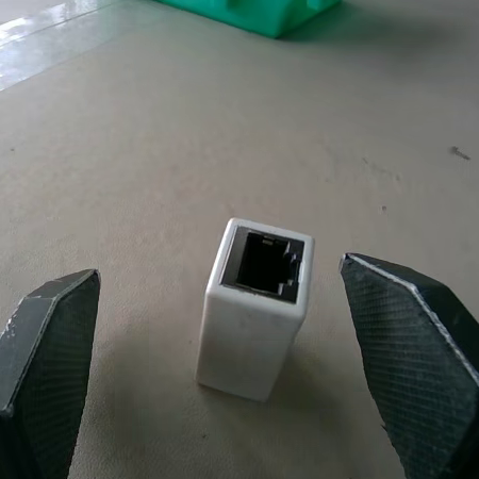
The white coupler has a width of 2 cm.
From the lens, the white coupler is about 8 cm away.
